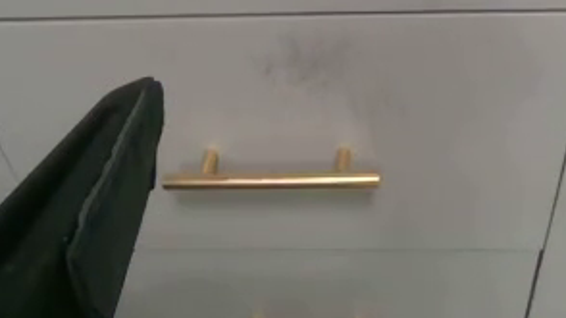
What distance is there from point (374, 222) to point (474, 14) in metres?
0.196

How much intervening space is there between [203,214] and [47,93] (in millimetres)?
145

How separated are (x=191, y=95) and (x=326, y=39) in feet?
0.322

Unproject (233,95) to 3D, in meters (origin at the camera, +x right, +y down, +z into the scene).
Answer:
(-0.030, -0.040, 0.403)

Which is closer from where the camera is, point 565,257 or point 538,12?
point 538,12

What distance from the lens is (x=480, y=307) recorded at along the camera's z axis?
0.552 metres

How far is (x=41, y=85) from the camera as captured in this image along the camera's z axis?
0.417 meters

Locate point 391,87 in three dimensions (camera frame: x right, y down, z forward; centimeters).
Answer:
(6.7, -4.4, 38.2)

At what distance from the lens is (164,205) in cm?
49.3

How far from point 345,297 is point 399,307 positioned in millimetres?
50

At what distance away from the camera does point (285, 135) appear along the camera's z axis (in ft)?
1.389

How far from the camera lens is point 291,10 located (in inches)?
13.84

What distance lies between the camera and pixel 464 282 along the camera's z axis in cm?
52.7

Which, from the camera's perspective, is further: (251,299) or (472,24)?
(251,299)

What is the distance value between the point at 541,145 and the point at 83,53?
11.69 inches

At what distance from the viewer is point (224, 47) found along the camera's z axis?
376 millimetres

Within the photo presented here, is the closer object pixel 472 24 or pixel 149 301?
pixel 472 24

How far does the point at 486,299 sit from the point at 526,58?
0.872 ft

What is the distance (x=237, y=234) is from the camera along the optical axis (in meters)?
0.509

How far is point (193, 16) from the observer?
36.5 centimetres

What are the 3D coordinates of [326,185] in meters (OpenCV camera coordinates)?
(0.030, 0.018, 0.434)
